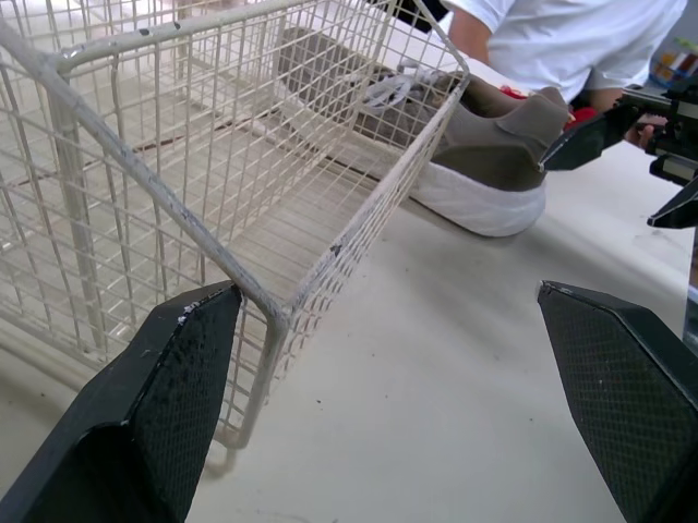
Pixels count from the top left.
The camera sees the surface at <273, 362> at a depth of 11.6 cm.
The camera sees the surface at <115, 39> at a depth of 9.6 cm.
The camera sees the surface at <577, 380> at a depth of 8.3 cm.
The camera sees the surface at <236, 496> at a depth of 15.7 cm.
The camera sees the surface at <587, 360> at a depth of 8.0 cm.
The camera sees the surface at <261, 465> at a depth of 16.7 cm.
